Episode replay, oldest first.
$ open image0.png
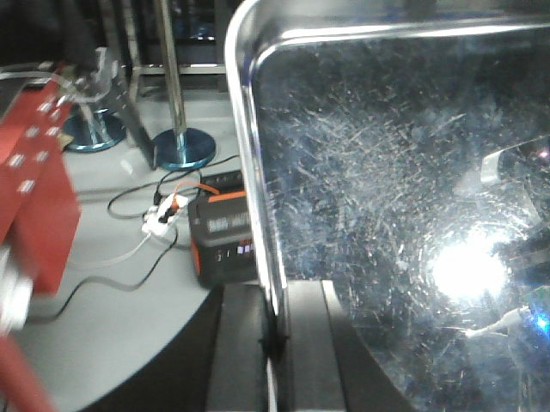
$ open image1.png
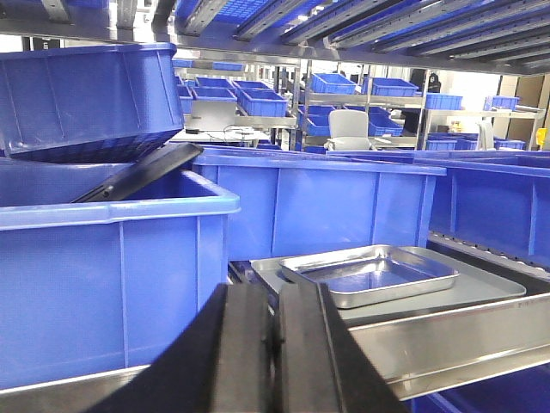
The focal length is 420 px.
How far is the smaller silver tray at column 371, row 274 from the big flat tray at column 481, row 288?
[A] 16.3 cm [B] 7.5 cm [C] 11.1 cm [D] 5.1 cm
A

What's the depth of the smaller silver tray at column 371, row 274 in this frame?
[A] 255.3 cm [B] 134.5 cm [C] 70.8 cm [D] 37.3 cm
C

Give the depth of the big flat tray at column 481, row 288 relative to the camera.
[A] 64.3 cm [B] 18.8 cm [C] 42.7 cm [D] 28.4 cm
A

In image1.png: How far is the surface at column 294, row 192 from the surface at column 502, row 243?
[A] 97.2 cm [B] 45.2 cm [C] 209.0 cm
B

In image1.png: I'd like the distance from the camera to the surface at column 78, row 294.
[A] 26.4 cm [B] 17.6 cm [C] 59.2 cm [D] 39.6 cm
D

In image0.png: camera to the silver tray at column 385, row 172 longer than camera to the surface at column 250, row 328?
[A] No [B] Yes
B

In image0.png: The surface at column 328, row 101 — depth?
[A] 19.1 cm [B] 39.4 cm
A

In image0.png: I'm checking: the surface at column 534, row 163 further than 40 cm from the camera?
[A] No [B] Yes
A

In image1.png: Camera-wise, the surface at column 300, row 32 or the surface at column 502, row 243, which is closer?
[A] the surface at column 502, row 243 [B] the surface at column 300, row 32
A

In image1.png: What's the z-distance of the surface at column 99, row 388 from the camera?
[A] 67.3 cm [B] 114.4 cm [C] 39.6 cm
C

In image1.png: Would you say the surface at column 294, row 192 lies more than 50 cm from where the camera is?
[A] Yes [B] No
A

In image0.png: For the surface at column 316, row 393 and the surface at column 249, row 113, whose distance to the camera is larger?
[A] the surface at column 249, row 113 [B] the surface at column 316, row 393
A

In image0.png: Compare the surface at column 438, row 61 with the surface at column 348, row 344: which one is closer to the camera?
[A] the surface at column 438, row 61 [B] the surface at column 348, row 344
B

